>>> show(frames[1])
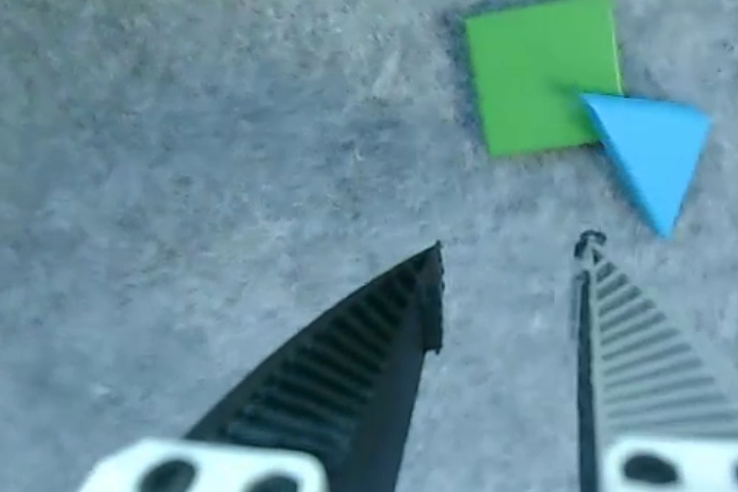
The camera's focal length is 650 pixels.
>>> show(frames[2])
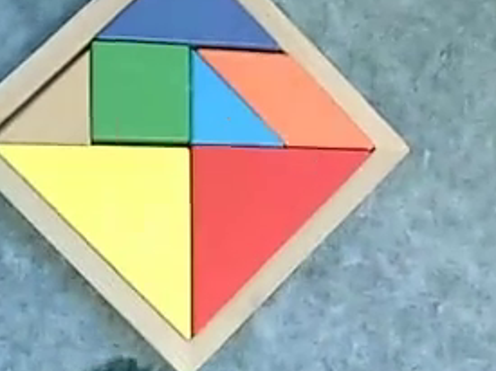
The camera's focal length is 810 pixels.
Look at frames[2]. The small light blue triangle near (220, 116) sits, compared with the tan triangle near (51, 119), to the right in the photo.
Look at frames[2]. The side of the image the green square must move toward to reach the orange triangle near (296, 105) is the right.
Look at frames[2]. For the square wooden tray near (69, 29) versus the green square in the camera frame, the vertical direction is up.
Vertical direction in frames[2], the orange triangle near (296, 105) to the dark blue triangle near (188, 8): up.
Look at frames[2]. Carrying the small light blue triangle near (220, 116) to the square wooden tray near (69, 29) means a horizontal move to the left in the frame.
